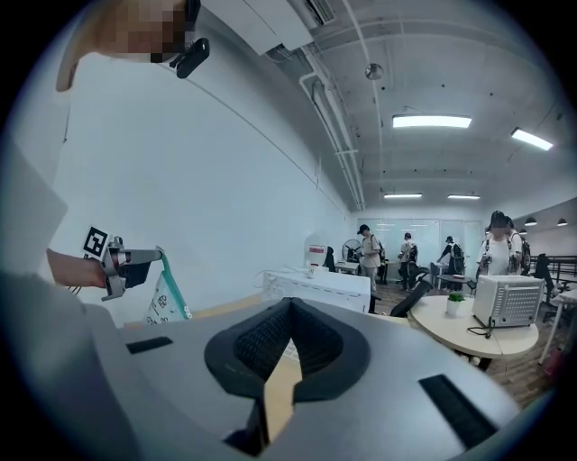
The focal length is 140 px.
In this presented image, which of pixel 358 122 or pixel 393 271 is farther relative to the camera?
pixel 393 271

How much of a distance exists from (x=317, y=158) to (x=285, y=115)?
3.525 feet

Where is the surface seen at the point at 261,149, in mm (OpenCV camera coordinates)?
(-269, -773, 1161)

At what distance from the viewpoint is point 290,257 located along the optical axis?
1.653m

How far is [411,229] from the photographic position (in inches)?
157.45

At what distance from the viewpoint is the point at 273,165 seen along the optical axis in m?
1.318

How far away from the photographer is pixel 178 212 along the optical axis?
2.086ft

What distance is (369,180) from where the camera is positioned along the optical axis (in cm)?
425.6

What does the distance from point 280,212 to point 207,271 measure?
36.20 inches

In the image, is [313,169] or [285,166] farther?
[313,169]

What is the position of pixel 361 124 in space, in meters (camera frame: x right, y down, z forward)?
(1.560, -2.361, 2.348)

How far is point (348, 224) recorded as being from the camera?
5048mm

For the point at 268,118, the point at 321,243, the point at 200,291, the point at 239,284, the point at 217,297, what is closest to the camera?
the point at 200,291

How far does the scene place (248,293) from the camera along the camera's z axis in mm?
1090

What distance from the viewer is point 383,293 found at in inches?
124.84

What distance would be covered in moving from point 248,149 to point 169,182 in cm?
69.5

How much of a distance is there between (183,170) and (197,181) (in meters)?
0.109

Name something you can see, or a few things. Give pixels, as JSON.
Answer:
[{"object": "pouch", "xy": [167, 301]}]
